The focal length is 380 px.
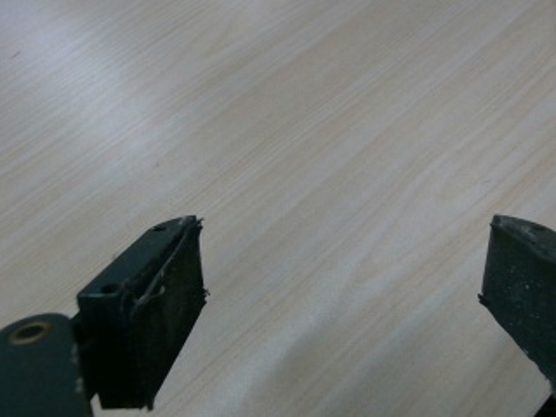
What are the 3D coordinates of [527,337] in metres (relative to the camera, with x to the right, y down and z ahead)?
(0.055, 0.028, 0.077)

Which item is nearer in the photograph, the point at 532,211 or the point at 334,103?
the point at 532,211

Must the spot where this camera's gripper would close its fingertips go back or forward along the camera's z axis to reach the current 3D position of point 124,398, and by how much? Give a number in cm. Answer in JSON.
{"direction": "back", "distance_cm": 3.9}

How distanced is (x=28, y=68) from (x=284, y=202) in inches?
9.35

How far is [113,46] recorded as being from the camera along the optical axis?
275 mm

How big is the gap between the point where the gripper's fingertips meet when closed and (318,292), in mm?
35

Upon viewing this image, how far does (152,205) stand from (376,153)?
10.5 cm

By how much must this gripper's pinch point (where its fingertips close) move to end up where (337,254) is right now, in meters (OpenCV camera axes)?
(0.002, 0.011, 0.031)

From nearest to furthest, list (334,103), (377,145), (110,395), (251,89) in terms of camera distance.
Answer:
(110,395) < (377,145) < (334,103) < (251,89)

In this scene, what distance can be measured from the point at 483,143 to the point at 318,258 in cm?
8.7

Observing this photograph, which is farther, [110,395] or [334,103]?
[334,103]

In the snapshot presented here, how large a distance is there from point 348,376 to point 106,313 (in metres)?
0.08

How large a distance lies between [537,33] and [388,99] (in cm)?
9.0

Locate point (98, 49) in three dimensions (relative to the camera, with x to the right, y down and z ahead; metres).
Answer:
(-0.127, -0.113, 0.278)

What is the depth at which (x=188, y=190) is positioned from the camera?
0.589 ft

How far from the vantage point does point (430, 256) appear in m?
0.13

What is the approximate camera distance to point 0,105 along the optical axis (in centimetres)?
26.2

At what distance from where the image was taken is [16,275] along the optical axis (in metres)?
0.17

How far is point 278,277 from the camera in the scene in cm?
14.3

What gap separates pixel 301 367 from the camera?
12.3 centimetres

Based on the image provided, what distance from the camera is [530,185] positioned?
138 mm

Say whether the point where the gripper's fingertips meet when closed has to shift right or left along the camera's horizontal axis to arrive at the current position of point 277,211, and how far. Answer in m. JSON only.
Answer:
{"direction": "left", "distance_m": 0.021}

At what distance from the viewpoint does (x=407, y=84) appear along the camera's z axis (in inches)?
7.32

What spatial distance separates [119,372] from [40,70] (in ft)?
0.92

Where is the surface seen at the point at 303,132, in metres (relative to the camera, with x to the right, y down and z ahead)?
(0.013, -0.037, 0.183)

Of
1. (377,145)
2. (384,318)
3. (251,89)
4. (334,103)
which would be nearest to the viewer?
(384,318)

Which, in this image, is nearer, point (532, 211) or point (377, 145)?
point (532, 211)
